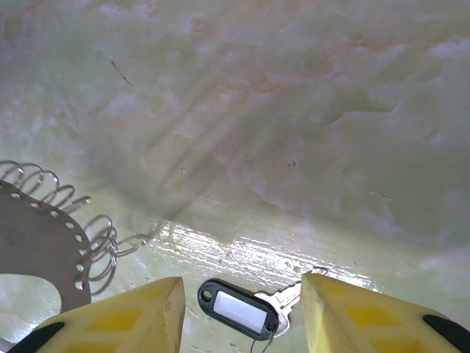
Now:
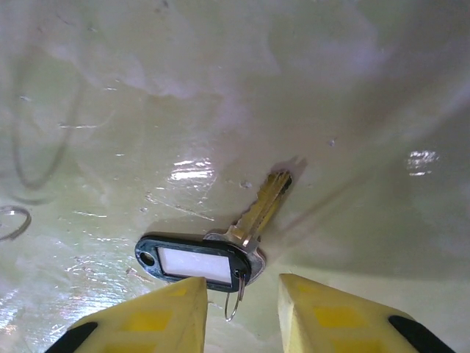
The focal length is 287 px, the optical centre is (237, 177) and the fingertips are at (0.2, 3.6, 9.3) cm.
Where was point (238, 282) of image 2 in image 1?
[268, 333]
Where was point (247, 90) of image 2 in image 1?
[319, 219]
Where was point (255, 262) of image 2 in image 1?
[283, 323]
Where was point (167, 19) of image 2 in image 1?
[292, 170]
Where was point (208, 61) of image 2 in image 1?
[304, 197]
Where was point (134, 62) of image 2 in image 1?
[262, 180]
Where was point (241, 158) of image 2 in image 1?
[301, 253]
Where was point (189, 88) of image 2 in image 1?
[287, 206]
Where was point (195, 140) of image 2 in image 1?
[278, 233]
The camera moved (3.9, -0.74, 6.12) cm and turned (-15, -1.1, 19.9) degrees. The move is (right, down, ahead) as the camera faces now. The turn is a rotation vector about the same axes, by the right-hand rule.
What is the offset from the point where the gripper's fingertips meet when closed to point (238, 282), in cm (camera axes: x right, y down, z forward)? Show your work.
In image 1: (268, 333)
Lens distortion: small
Without the rotation = (268, 333) rotated by (15, 1.1, -19.9) degrees = (305, 229)
Disparity in x = 305 - 238 = 67 px
Pixels from centre = 305 - 237 = 68 px
Depth = (focal length * move right - pixels from centre * move ahead) / disparity = (287 * 3.9 - 68 * 6.12) / 67 = (1119.3 - 416.16) / 67 = 703.14 / 67 = 10.5 cm
Right of the camera = (x - centre x) * depth / focal length = (238 - 237) * 10.5 / 287 = 0.0 cm
Down from the camera = (y - centre y) * depth / focal length = (282 - 177) * 10.5 / 287 = 3.8 cm
From the fingertips = (right, down, depth) - fingertips = (0.0, 3.8, 10.5) - (0.2, 3.6, 9.3) = (-0.2, 0.2, 1.2) cm
Would closing now pinch that exact spot? maybe
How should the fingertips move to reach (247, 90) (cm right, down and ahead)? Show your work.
In image 1: (319, 219)
Lens distortion: small
Without the rotation = (319, 219) rotated by (15, 1.1, -19.9) degrees = (322, 113)
Disparity in x = 322 - 247 = 75 px
Pixels from centre = 322 - 237 = 85 px
Depth = (focal length * move right - pixels from centre * move ahead) / disparity = (287 * 3.9 - 85 * 6.12) / 75 = (1119.3 - 520.2) / 75 = 599.1 / 75 = 8.0 cm
Right of the camera = (x - centre x) * depth / focal length = (247 - 237) * 8.0 / 287 = 0.3 cm
Down from the camera = (y - centre y) * depth / focal length = (90 - 177) * 8.0 / 287 = -2.4 cm
From the fingertips = (right, down, depth) - fingertips = (0.3, -2.4, 8.0) - (0.2, 3.6, 9.3) = (0.1, -6.0, -1.3) cm
Would closing now pinch that exact spot? no
